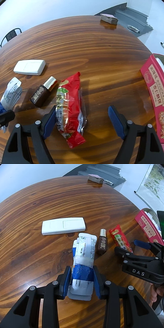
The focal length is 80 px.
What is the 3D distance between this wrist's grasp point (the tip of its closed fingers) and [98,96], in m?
0.031

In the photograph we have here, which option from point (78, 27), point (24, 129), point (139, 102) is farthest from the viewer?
point (78, 27)

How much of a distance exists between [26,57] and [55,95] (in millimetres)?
182

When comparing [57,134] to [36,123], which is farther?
[57,134]

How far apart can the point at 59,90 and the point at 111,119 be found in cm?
8.5

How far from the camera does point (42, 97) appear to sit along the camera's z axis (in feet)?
0.373

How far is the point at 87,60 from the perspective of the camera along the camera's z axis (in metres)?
0.172

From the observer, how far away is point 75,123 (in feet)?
0.291

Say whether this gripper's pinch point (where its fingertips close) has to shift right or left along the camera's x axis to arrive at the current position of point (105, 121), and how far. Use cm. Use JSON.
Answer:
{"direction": "right", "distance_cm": 3.2}

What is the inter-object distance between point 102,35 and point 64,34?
14.0cm

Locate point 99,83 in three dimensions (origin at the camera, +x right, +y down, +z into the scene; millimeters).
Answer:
(33, 2, 142)

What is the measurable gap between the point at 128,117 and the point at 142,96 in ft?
0.199

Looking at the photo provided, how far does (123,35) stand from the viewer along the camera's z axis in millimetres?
254

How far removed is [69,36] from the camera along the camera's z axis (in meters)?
0.235

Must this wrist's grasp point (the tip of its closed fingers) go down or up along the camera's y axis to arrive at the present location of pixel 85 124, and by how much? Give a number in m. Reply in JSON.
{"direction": "down", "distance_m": 0.022}

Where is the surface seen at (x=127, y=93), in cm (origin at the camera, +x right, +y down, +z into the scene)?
(8.8, 2.2, 12.9)

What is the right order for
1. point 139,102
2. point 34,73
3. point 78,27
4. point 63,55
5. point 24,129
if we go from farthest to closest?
point 78,27 → point 63,55 → point 34,73 → point 139,102 → point 24,129

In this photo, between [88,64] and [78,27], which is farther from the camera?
[78,27]

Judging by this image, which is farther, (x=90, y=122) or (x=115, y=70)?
(x=115, y=70)

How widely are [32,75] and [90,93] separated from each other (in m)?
0.138

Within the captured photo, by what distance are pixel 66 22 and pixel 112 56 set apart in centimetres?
34.9

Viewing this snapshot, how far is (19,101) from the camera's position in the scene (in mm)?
125

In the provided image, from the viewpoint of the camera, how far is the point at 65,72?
0.514 ft

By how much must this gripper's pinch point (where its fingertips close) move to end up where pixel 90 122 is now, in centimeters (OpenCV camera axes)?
(0.8, 2.0, -1.9)

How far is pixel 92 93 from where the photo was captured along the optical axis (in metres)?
0.132

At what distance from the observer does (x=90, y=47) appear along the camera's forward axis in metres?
0.195

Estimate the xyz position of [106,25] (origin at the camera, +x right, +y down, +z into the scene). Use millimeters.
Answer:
(120, -291, 304)
